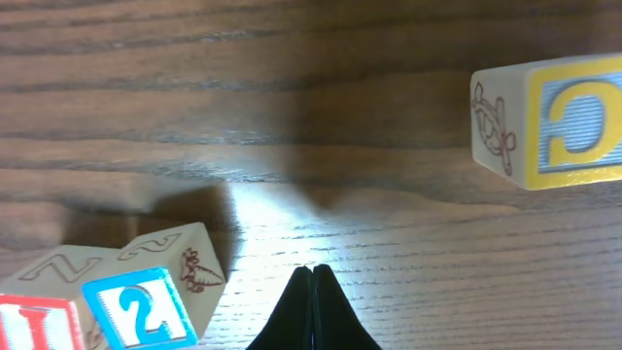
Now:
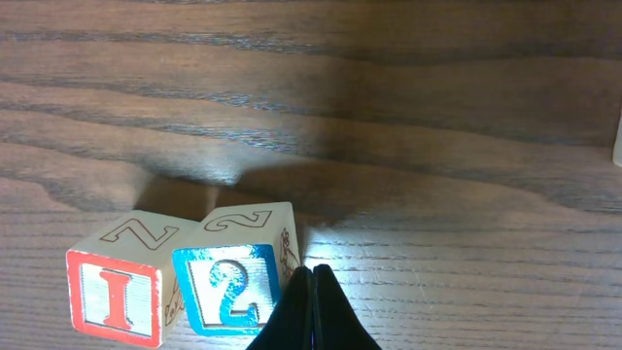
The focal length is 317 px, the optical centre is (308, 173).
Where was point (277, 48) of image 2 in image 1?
[167, 87]
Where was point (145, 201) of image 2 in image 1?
[71, 236]
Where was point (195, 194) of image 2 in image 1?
[117, 225]
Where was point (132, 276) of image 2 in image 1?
[48, 310]
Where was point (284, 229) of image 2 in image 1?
[188, 249]
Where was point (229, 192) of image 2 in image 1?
[149, 219]
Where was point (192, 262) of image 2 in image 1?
[102, 292]
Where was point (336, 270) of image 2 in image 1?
[256, 280]
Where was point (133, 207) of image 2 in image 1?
[61, 242]
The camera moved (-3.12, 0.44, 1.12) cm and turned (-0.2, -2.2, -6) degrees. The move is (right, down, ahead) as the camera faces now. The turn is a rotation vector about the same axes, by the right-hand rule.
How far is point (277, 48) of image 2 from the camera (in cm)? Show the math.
In image 1: (167, 87)
Lens distortion: small
Without the rotation = (167, 87) rotated by (0.2, 2.2, 6) degrees = (191, 74)
Disparity in x = 191 - 277 = -86 px
Pixels from centre = 191 - 308 = -117 px
Depth = (focal length * move right - pixels from centre * move ahead) / disparity = (317 * (-3.12) - (-117) * 1.12) / (-86) = (-989.04 - (-131.04)) / (-86) = -858 / (-86) = 10.0 cm
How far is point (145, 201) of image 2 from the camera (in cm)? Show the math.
In image 1: (71, 236)
Lens distortion: small
Without the rotation = (71, 236) rotated by (0.2, 2.2, 6) degrees = (85, 209)
Disparity in x = 85 - 145 = -60 px
Pixels from centre = 85 - 308 = -223 px
Depth = (focal length * move right - pixels from centre * move ahead) / disparity = (317 * (-3.12) - (-223) * 1.12) / (-60) = (-989.04 - (-249.76)) / (-60) = -739.28 / (-60) = 12.3 cm
